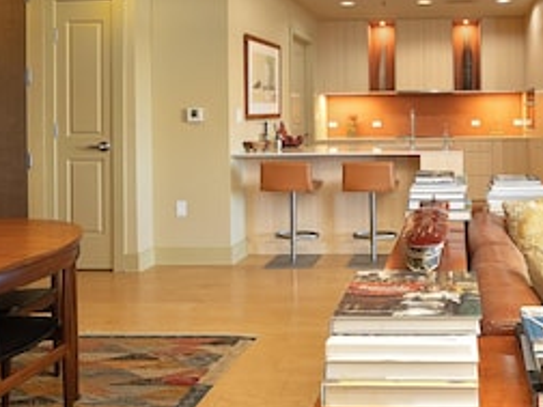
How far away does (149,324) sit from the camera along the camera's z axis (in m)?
4.43

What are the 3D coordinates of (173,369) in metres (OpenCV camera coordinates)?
(-0.45, 0.81, 3.65)

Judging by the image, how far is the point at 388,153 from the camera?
227 inches

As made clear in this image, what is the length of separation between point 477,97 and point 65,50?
5540 mm

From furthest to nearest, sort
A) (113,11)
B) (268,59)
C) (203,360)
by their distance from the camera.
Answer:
(268,59)
(113,11)
(203,360)

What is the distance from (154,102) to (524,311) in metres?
4.95

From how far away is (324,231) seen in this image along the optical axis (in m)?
6.15

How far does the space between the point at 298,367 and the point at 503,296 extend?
199 centimetres

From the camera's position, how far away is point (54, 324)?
306 cm

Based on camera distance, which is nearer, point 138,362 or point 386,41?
point 138,362

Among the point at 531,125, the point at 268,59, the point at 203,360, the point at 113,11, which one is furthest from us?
the point at 531,125

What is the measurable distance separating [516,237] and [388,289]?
1.07 m

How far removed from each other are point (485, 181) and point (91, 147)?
4680 mm

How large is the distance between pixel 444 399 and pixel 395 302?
8.2 inches

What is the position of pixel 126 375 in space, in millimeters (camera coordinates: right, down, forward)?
(-667, 818, 3612)

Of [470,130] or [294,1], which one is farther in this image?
[470,130]

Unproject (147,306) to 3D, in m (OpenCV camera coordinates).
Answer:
(-0.77, 0.66, 4.81)

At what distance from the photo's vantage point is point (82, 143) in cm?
591

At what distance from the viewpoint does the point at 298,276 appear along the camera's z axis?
5.38m

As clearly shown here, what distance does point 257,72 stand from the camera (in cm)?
640

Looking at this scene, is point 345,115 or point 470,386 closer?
point 470,386

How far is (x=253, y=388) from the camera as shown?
3330 mm

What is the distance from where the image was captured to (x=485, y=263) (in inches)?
80.9
